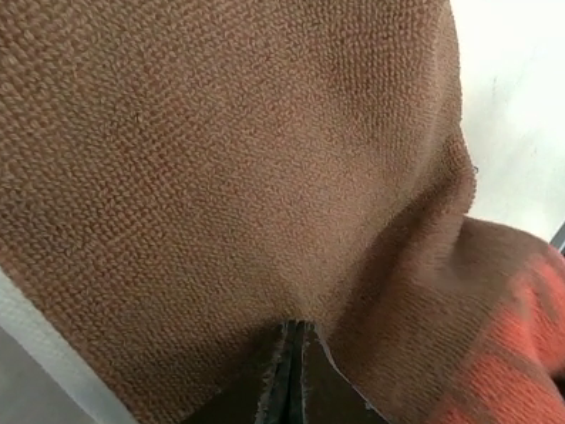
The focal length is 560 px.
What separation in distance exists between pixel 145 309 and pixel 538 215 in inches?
10.69

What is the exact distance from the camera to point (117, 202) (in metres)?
0.10

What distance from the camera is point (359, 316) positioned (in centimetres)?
15.8

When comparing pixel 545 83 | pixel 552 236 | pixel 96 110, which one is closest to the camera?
pixel 96 110

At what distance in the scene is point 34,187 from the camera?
9.0cm

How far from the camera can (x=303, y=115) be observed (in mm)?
124

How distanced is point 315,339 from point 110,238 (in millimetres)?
51

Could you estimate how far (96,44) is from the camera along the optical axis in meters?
0.09

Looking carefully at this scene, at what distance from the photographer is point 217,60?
0.10 m

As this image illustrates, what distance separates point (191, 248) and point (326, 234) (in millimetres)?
40

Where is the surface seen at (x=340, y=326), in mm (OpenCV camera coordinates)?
(17, 33, 157)

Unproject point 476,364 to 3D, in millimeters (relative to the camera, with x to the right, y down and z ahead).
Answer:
(47, 37, 130)

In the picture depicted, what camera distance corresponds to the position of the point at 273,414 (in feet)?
0.28

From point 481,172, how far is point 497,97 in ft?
0.11

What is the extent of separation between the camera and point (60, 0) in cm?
8.4

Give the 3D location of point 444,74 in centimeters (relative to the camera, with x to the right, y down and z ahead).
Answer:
(4.6, -3.9, 15.4)

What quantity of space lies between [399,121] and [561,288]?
0.212 feet

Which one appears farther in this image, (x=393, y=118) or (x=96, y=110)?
(x=393, y=118)

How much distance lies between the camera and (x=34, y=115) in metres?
0.09

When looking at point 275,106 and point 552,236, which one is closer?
point 275,106

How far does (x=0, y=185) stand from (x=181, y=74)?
35mm

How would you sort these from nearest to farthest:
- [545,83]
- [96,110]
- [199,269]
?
[96,110] → [199,269] → [545,83]
